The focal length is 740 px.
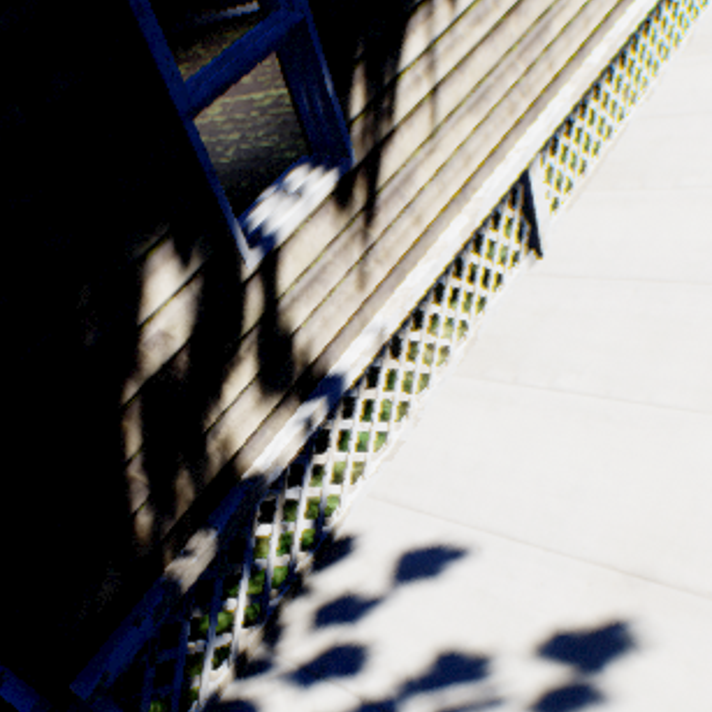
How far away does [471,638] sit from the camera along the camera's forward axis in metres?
4.01

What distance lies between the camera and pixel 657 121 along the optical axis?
781cm

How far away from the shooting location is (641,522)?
4.33m

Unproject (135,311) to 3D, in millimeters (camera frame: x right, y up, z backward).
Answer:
(-983, 192, -3198)

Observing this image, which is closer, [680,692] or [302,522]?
[680,692]

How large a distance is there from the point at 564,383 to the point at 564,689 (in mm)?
2232

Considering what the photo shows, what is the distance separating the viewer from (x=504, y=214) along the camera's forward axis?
6.10 m

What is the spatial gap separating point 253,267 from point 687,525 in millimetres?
2684

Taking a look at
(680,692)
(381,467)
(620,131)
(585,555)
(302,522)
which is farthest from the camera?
(620,131)

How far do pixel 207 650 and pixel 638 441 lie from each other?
286 cm

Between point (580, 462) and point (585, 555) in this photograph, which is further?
point (580, 462)

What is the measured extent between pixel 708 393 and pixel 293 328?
263 centimetres

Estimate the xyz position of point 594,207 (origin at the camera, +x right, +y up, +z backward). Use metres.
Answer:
(1.97, 1.23, -6.98)

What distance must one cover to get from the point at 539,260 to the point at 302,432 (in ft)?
10.8

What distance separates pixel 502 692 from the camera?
12.3 ft

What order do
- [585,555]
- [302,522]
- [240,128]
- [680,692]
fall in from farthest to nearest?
[240,128] > [302,522] > [585,555] > [680,692]

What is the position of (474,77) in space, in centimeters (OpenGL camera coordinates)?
(72, 179, -528)

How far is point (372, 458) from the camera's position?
16.7ft

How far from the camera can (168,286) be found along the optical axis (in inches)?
131

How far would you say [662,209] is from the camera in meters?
6.65

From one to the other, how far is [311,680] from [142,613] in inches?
47.2

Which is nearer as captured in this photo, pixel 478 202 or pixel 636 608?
pixel 636 608

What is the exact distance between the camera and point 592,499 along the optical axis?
4541mm
